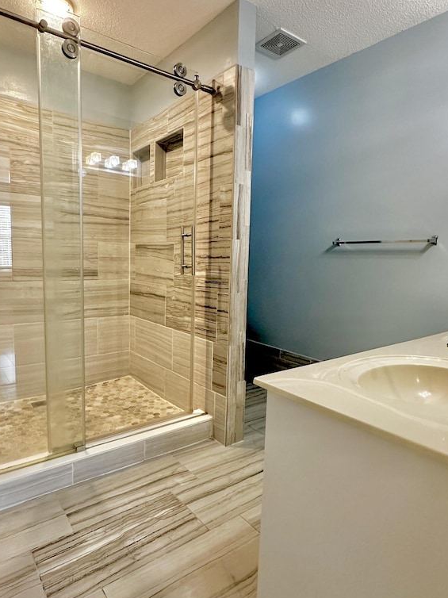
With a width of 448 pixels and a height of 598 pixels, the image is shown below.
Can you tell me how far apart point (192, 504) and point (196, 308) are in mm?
1074

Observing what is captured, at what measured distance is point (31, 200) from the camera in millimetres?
2399

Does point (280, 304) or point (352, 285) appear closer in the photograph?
point (352, 285)

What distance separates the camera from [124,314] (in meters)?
2.87

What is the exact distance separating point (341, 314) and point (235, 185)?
123 cm

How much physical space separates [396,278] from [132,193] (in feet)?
6.56

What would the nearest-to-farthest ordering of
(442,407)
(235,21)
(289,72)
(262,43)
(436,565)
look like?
(436,565)
(442,407)
(235,21)
(262,43)
(289,72)

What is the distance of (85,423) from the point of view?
1.80m

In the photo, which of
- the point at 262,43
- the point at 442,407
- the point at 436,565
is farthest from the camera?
the point at 262,43

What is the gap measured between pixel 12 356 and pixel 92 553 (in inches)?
63.2

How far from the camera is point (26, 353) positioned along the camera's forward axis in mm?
2451

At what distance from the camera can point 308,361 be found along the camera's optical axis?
9.11ft

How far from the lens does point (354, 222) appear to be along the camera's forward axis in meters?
2.40

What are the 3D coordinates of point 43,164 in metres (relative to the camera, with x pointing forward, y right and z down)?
(1.69, -0.88, -0.66)

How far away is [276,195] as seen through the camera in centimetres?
297

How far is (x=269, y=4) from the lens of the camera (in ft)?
6.01

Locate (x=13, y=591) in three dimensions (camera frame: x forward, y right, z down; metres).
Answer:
(1.09, -0.67, 0.92)

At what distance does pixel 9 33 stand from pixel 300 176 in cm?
210

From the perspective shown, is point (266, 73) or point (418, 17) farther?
point (266, 73)

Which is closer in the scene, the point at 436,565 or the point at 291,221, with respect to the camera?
the point at 436,565

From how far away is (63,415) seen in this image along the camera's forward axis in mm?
1717

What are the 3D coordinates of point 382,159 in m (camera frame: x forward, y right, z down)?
(2.22, 0.99, -0.87)

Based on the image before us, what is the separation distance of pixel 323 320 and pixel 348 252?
21.0 inches
